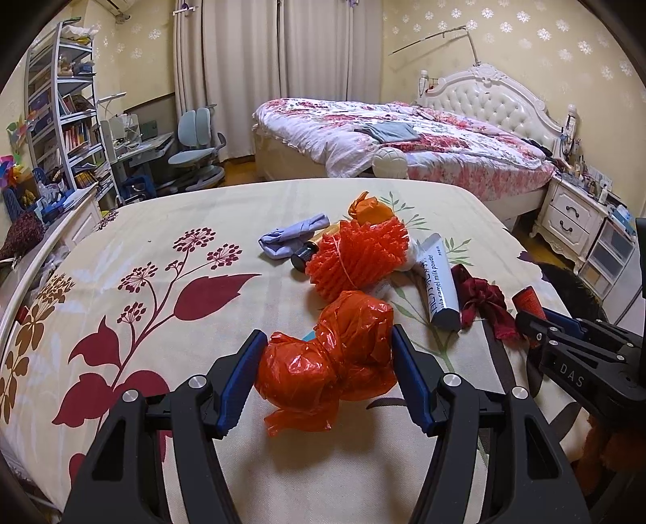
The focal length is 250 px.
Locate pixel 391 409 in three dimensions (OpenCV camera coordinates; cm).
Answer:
(4.1, 8.5, 13.1)

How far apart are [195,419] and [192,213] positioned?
0.346m

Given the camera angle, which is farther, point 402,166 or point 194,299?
point 402,166

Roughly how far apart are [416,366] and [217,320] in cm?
15.8

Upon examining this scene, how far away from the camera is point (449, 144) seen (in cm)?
75.3

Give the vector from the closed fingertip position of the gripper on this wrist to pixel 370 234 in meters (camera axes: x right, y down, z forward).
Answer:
(0.031, -0.059, 0.032)

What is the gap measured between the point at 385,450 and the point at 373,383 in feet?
0.183

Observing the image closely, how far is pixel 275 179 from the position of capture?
69.29 inches

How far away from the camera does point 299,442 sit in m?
0.117

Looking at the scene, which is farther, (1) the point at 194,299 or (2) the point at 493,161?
(2) the point at 493,161

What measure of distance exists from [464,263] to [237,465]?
267 millimetres

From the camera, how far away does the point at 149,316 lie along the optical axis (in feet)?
0.603

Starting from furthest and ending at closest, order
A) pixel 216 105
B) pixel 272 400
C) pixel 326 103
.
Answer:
pixel 216 105 > pixel 326 103 > pixel 272 400

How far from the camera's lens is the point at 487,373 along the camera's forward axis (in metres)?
0.142

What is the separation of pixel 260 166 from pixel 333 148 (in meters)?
1.644

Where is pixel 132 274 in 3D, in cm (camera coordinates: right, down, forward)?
(-22.5, 0.4, 22.7)

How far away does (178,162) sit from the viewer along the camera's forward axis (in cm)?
172.7

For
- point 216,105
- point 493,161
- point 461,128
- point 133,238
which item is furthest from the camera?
point 216,105

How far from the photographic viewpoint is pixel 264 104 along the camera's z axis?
1.581m

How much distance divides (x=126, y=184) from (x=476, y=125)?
2.679 metres

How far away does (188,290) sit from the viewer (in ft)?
0.682

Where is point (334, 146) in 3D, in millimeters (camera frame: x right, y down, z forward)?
(30, -365, 666)

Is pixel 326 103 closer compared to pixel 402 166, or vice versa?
pixel 402 166

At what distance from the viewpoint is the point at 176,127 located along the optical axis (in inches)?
78.06

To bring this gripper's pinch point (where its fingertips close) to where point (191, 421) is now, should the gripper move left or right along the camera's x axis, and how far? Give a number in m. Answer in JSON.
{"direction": "left", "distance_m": 0.036}

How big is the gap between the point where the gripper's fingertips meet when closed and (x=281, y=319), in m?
0.064

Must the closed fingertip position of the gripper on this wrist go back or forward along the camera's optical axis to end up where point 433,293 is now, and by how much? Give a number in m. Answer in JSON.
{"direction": "forward", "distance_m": 0.036}
